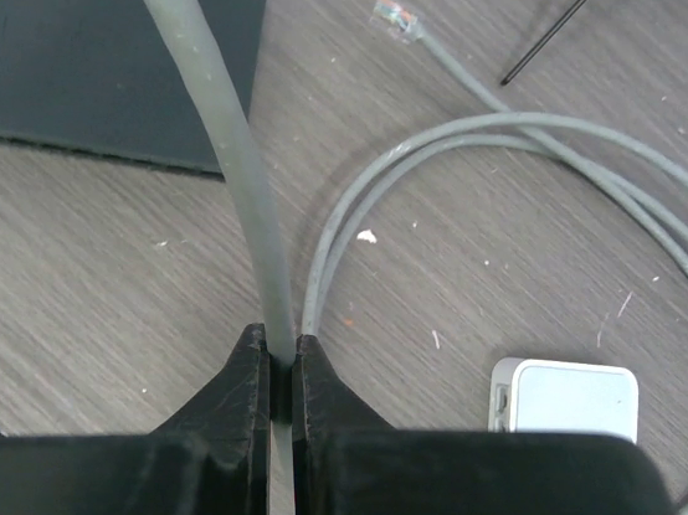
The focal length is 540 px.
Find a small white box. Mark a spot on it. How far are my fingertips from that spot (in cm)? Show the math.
Where the fingertips would meet: pixel (284, 346), depth ≈ 14.9 cm
Small white box: pixel (559, 397), depth ≈ 26.5 cm
Forward = object depth - fingertip depth = 26.5 - 14.9 = 11.6 cm
Right of the fingertips ≈ 13.4 cm
Down from the fingertips ≈ 4.0 cm
Distance = √(forward² + right² + down²) = √(11.6² + 13.4² + 4.0²) = 18.2 cm
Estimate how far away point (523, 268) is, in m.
0.29
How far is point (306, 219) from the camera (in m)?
0.28
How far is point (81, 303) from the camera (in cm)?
25.9
